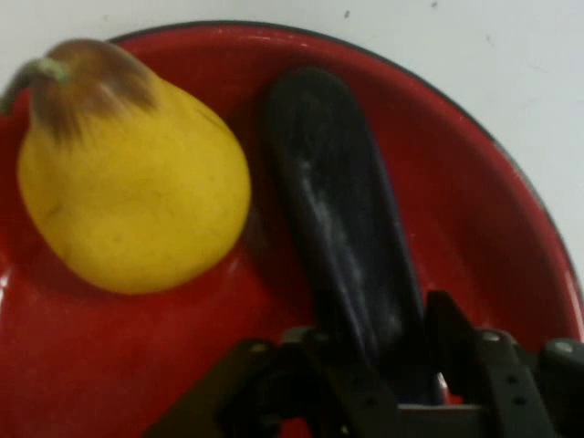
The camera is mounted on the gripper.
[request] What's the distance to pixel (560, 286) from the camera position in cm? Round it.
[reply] About 21 centimeters.
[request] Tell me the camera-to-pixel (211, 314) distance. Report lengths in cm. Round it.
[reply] About 22 centimeters.
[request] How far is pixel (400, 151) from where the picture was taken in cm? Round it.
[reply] About 23 centimeters.
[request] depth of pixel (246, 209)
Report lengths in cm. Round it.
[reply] About 20 centimeters.
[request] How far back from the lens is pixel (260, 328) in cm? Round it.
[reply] About 22 centimeters.
